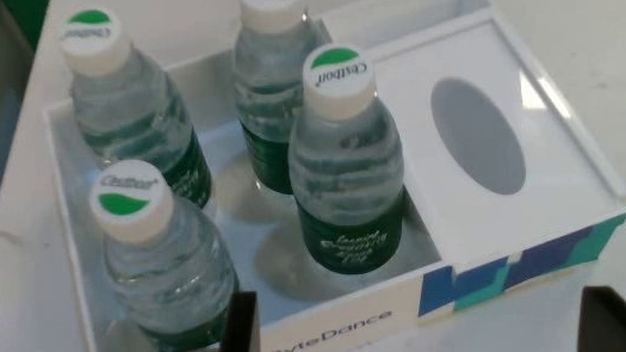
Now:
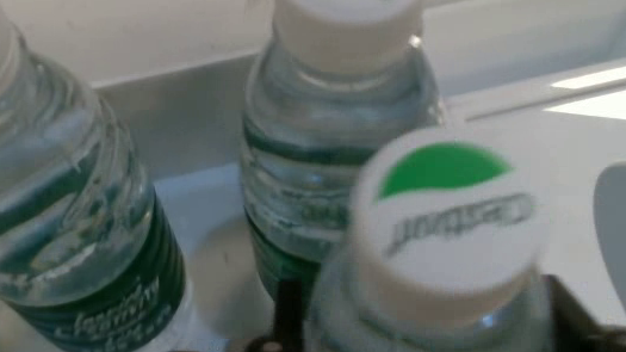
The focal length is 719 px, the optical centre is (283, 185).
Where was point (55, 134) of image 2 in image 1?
[146, 81]
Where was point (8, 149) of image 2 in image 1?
[127, 88]
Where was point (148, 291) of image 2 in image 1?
[193, 177]
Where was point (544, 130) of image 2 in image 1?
[404, 68]
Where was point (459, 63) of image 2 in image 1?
[363, 41]
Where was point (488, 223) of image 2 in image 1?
[330, 78]
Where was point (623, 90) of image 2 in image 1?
[446, 40]
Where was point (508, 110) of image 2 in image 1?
[384, 59]
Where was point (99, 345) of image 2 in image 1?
hidden
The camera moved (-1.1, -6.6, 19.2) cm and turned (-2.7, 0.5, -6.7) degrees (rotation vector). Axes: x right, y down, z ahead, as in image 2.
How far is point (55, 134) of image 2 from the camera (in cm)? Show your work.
Match in image 1: (146, 81)
Lens distortion: small
Without the rotation = (146, 81) rotated by (2.7, -0.5, 6.7) degrees = (154, 30)
Parallax in y = 30 - 134 = -104 px
Pixels from centre = 30 - 185 = -155 px
Depth = (focal length * move down - pixels from centre * move ahead) / parallax = (719 * (-6.6) - (-155) * 19.2) / (-104) = (-4745.4 - (-2976)) / (-104) = -1769.4 / (-104) = 17.0 cm
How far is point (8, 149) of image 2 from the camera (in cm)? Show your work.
Match in image 1: (127, 88)
Lens distortion: small
Without the rotation = (127, 88) rotated by (2.7, -0.5, 6.7) degrees = (134, 35)
Parallax in x = 134 - 8 = 126 px
Pixels from centre = 134 - 283 = -149 px
Depth = (focal length * move right - pixels from centre * move ahead) / parallax = (719 * (-1.1) - (-149) * 19.2) / 126 = (-790.9 - (-2860.8)) / 126 = 2069.9 / 126 = 16.4 cm
